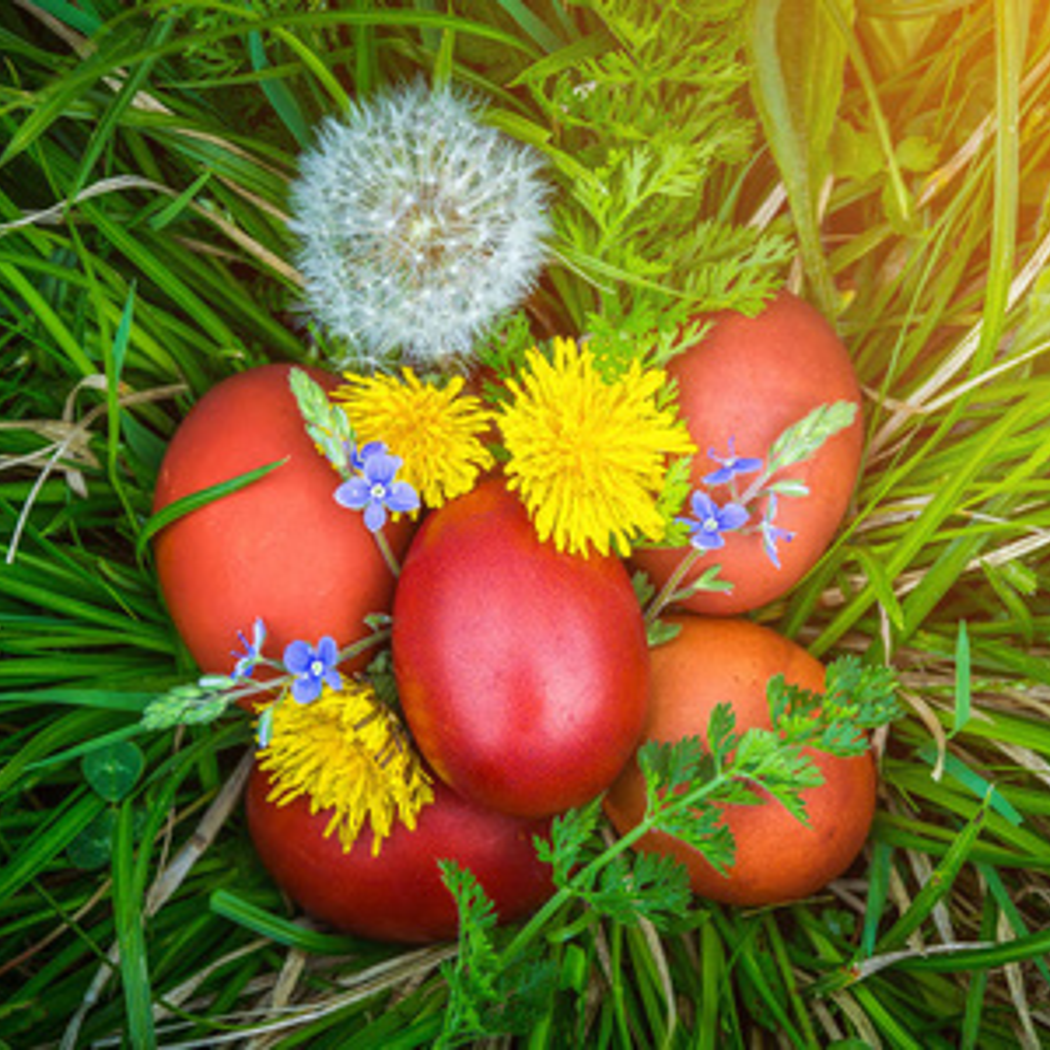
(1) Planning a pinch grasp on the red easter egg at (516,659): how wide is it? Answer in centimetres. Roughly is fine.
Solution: about 4 cm
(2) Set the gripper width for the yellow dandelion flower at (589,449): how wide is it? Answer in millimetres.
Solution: about 35 mm
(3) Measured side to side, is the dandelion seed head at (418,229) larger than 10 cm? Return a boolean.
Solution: false
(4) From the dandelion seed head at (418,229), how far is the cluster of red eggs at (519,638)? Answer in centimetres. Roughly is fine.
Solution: about 7 cm
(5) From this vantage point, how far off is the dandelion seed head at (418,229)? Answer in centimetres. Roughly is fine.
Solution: about 20 cm
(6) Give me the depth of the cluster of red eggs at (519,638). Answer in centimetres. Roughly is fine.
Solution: about 19 cm
